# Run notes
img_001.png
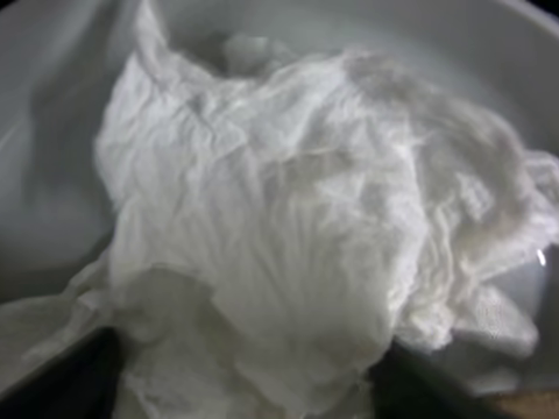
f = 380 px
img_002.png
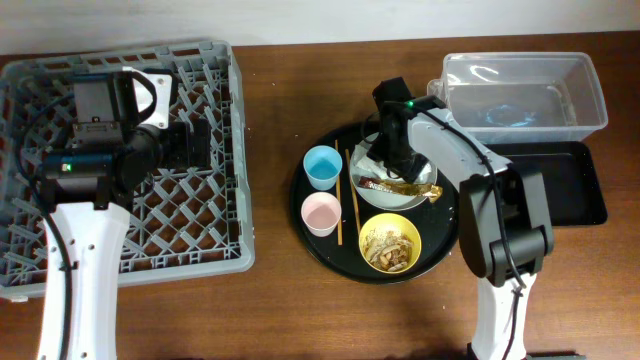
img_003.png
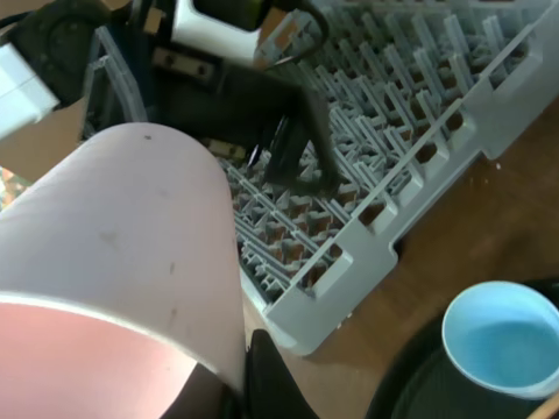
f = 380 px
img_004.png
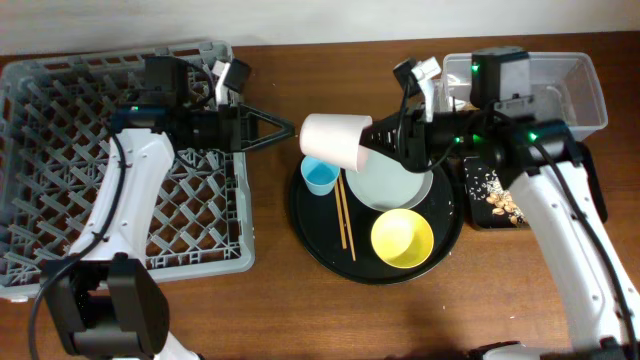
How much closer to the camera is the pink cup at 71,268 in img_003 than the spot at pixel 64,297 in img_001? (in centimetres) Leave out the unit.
4.4
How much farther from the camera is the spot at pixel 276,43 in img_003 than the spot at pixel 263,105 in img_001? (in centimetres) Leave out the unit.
66.6
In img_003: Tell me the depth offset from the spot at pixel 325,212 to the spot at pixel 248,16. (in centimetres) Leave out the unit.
-33.3
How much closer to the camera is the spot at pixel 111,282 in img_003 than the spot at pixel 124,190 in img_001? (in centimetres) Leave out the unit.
3.6
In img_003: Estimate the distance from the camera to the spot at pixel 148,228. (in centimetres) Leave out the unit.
7.1
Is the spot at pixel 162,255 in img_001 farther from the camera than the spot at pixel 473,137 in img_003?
No.
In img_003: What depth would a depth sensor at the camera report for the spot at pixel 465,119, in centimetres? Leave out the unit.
41.9
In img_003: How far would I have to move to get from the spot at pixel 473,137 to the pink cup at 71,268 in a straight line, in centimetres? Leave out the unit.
44.5
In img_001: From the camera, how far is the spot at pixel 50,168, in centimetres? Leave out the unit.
8.8
